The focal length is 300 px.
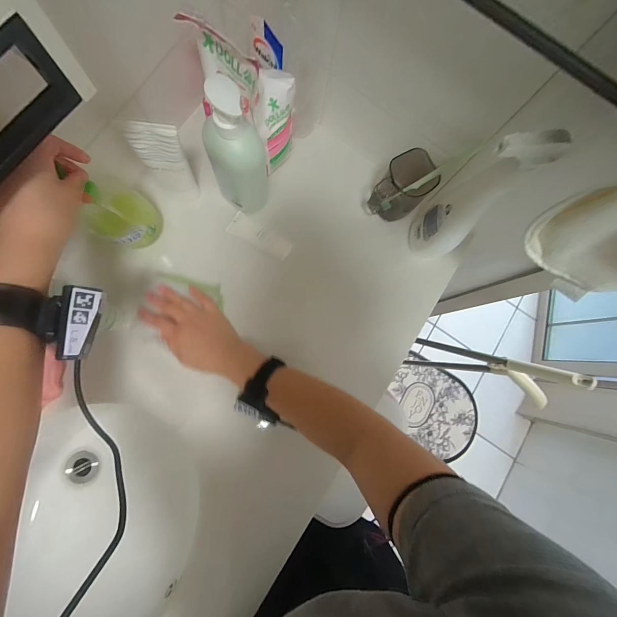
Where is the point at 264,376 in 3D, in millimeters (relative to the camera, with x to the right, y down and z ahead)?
(-65, 100, 444)

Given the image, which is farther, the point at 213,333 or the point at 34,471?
the point at 34,471

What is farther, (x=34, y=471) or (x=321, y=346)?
(x=34, y=471)

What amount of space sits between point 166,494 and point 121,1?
780mm

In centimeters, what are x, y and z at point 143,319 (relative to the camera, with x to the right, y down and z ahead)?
(-26.6, 1.8, 48.7)

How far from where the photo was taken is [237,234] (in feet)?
1.744

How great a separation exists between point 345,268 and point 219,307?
0.761ft

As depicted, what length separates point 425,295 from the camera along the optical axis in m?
0.560

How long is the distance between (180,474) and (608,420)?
1.591 m

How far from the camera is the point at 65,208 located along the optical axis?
0.293 metres

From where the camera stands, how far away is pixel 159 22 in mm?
392

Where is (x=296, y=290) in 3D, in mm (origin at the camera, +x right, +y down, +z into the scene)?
(-21, -31, 534)

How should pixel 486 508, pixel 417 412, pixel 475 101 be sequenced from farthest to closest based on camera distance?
1. pixel 417 412
2. pixel 475 101
3. pixel 486 508

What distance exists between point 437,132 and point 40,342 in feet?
1.897

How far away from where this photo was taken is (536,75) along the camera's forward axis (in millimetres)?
343

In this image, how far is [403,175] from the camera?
0.518 m

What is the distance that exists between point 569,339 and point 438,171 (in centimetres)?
137.1

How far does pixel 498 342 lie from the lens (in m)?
1.578

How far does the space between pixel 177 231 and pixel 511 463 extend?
1.644 metres

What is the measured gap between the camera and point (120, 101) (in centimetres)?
40.7

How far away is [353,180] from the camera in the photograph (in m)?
0.576

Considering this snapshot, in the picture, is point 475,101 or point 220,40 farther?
point 475,101

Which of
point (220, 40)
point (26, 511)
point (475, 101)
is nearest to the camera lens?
point (220, 40)
